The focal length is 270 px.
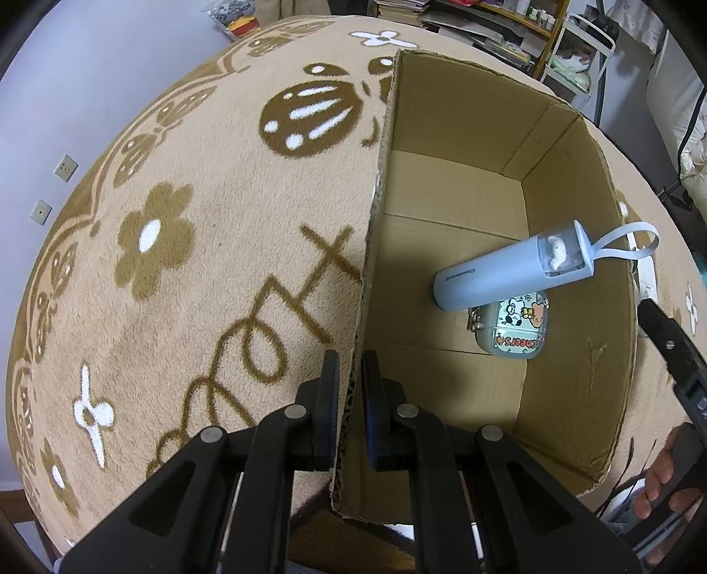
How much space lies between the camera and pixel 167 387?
180 mm

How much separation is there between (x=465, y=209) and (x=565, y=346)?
0.133 meters

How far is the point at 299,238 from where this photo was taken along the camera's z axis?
0.205 m

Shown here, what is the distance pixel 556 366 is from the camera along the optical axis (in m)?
0.141

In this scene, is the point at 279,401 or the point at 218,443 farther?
the point at 279,401

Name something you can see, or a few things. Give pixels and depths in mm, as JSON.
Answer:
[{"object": "small tin", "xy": [515, 329], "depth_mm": 157}, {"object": "cardboard box", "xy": [578, 316], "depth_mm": 128}, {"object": "blue bottle", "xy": [507, 274], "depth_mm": 130}]

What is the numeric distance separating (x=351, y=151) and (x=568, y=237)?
0.618 feet

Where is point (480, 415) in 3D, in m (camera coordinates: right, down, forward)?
(0.097, 0.095, 0.170)

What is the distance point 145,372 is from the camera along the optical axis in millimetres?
182

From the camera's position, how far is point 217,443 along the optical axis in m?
0.062

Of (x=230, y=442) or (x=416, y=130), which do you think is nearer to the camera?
(x=230, y=442)

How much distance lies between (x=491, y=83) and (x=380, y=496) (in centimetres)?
28.8

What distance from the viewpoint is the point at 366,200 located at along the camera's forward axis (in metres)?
0.211

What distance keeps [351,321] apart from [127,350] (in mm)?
210

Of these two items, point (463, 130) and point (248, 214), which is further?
point (248, 214)

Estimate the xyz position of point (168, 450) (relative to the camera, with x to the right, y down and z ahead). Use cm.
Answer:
(-15.7, 14.1, 16.6)

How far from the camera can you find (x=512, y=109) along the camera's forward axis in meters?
0.136

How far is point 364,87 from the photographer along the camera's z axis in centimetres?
24.2
